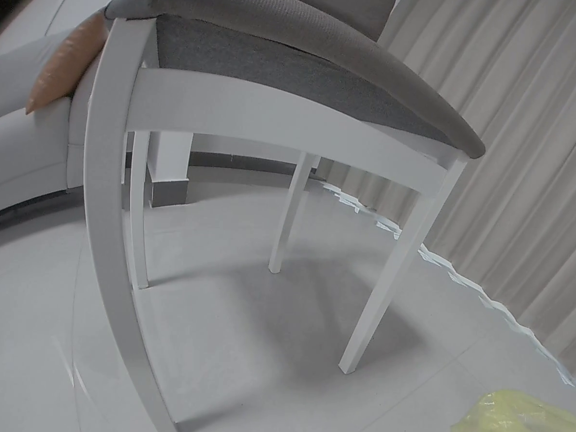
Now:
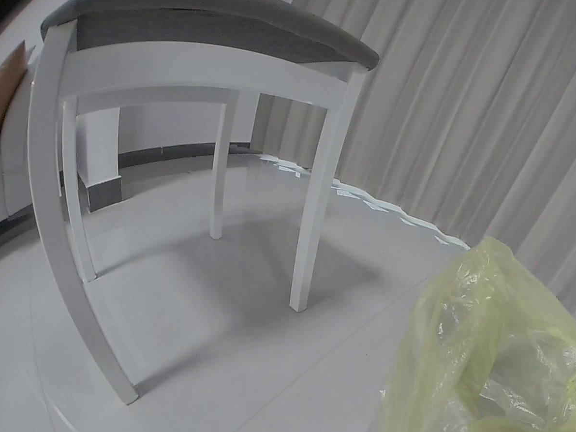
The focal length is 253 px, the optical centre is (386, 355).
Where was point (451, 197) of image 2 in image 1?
[502, 263]
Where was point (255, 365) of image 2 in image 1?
[299, 427]
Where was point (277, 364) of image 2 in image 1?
[320, 428]
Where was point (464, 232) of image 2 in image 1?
[508, 299]
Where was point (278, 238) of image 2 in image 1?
[334, 283]
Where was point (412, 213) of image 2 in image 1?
[461, 271]
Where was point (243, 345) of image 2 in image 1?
[289, 402]
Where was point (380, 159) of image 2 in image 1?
[440, 213]
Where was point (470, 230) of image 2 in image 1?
[515, 297]
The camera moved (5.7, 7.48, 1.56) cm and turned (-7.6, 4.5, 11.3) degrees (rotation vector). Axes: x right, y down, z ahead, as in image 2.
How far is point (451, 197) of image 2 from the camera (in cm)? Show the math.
Match in image 1: (502, 263)
Lens distortion: too large to triangulate
Estimated depth: about 114.1 cm
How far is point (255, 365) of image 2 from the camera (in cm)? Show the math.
Match in image 1: (299, 427)
Lens distortion: too large to triangulate
Estimated depth: about 36.7 cm
